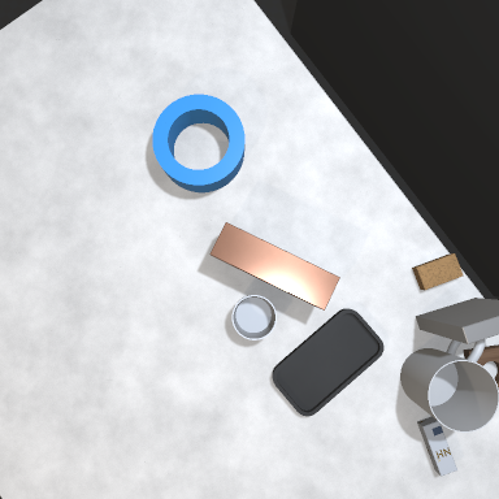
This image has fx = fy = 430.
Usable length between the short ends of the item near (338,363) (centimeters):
13.1 cm
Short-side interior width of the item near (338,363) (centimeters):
6.6 cm
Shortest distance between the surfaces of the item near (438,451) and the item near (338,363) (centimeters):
9.7 cm
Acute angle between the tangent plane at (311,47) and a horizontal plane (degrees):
89°
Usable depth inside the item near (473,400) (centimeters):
8.4 cm
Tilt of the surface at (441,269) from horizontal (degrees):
0°
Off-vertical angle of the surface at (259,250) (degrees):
90°
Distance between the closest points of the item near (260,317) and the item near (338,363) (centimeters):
4.2 cm
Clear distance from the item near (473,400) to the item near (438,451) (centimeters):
1.1 cm
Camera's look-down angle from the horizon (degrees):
86°
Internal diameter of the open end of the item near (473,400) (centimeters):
7.6 cm
